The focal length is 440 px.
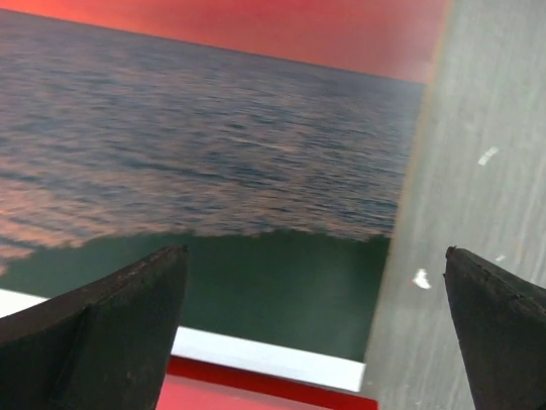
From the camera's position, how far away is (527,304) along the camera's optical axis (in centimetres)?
8.6

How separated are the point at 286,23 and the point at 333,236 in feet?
0.307

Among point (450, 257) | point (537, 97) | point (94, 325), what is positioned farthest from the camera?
point (537, 97)

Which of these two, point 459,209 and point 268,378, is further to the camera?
point 268,378

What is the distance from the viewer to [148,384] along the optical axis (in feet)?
0.396

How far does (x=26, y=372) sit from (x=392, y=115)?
0.503ft

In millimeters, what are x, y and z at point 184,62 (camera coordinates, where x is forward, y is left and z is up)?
(190, 37, 61)

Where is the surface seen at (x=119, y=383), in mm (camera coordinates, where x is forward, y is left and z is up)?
(104, 35, -41)

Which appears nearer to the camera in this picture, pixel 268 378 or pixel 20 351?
pixel 20 351

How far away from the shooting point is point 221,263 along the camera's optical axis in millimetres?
211

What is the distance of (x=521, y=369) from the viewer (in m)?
0.088

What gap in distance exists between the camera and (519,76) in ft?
0.557

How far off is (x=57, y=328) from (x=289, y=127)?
0.129 m

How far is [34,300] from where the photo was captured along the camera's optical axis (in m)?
0.234

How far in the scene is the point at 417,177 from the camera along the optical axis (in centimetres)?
18.9

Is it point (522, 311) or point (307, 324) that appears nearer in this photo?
point (522, 311)

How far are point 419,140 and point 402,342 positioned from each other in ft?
0.330

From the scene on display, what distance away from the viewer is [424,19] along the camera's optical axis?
0.168 meters

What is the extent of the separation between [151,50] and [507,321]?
0.170 m

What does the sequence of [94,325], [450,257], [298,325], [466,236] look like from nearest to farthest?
[94,325]
[450,257]
[466,236]
[298,325]

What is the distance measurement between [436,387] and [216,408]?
0.111 m

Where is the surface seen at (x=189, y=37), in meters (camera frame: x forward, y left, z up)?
(0.187, 0.034, 0.070)

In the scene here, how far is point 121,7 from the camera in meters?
0.189
